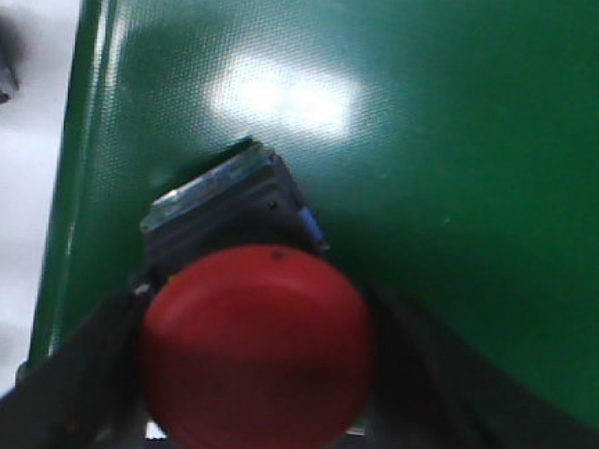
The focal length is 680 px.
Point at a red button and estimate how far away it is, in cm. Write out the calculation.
Pixel: (257, 337)
Edge pixels: (140, 357), (372, 357)
Span in pixels = 372 - 140 = 232 px
Real span ≈ 3.9 cm
Distance = focal length × real span / span in pixels = 680 × 3.9 / 232 = 11.4 cm
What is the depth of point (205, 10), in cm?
17.6
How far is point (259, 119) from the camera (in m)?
0.183
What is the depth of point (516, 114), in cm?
19.1
